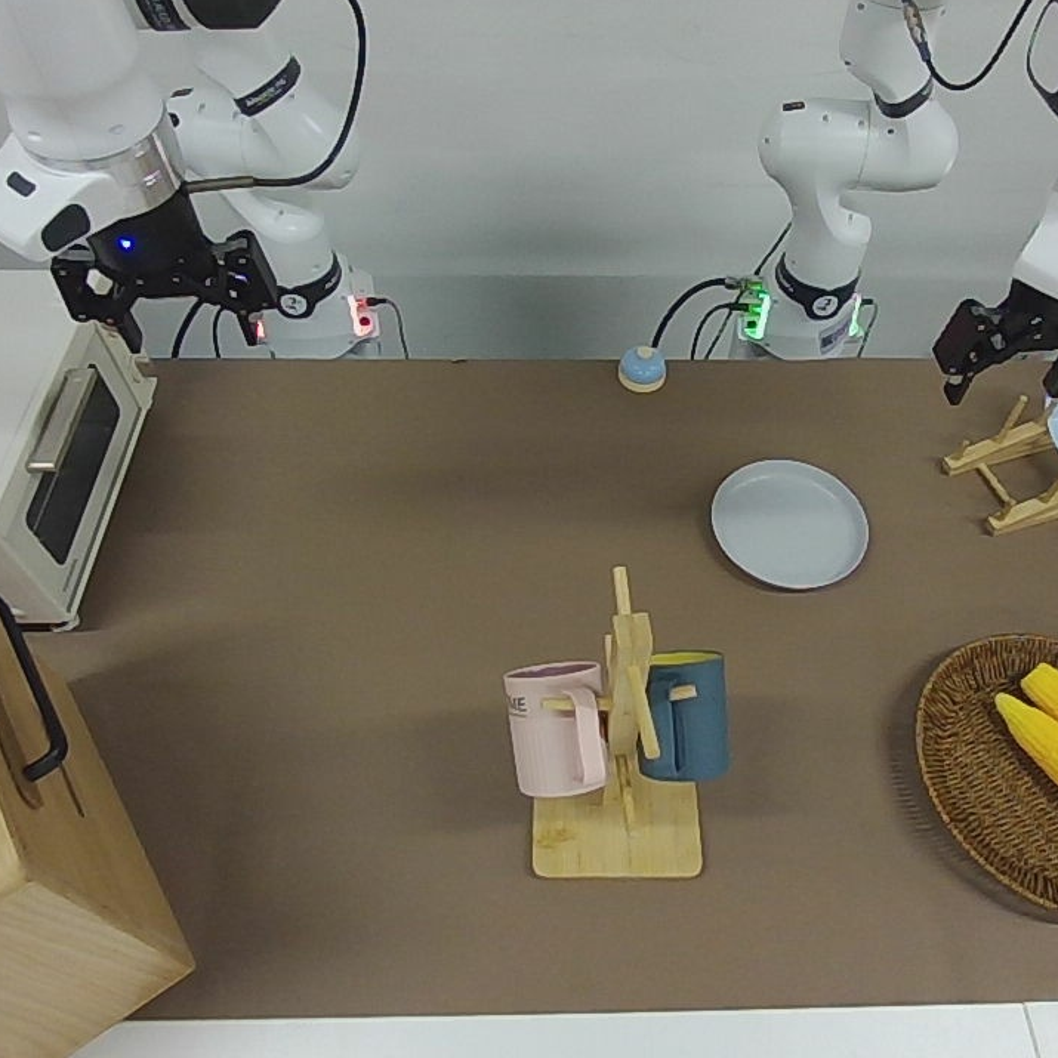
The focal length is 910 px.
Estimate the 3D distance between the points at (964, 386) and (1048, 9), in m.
0.281
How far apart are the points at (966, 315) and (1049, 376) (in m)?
0.142
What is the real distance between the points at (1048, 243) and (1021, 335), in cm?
12.0
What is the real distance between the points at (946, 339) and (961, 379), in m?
0.043
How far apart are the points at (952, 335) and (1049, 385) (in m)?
0.134
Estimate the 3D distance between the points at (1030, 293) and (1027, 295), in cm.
0.4
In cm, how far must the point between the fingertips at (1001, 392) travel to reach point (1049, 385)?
4.4
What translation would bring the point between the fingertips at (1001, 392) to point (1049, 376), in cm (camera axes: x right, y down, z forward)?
4.3, -1.4, -0.1
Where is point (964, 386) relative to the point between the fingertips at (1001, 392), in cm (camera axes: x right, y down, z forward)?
-4.6, -0.1, -3.1
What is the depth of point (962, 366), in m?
0.760
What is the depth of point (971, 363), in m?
0.755
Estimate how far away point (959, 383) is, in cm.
77.8
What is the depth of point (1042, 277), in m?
0.619
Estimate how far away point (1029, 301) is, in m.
0.695
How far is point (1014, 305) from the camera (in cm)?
71.0
